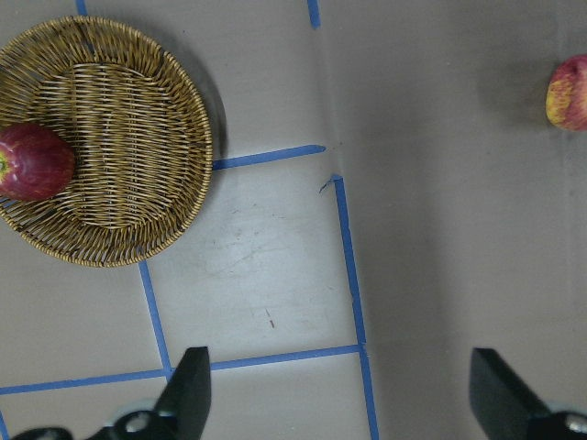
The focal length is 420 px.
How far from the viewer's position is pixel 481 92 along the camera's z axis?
0.437m

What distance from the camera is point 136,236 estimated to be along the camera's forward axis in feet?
1.537

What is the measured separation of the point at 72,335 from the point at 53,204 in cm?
16.0

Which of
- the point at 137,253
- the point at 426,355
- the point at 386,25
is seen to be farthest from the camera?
the point at 426,355

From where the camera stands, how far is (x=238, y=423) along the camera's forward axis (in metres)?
0.520

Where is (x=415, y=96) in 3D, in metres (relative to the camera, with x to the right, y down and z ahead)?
(0.122, -0.127, 0.441)

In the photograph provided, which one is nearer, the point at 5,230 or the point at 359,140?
the point at 359,140

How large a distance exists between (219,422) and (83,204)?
0.305 meters

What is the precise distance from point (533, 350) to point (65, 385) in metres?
0.559

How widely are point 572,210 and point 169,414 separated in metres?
0.481

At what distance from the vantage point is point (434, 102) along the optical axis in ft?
1.446

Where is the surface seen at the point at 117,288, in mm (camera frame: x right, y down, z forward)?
(-209, 81, 493)

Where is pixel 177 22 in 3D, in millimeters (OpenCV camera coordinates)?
(-124, -203, 437)

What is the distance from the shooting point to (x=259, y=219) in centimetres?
47.1

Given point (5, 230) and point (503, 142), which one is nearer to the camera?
point (503, 142)

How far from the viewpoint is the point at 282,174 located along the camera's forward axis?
0.461 m

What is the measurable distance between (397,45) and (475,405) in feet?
1.244

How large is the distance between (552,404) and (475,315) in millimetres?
148

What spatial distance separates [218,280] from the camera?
0.486 m

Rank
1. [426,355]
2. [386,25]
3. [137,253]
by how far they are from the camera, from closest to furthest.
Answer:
[386,25], [137,253], [426,355]

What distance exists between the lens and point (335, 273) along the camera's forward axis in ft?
1.571

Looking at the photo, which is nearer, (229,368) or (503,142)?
(503,142)

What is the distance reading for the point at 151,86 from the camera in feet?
1.456
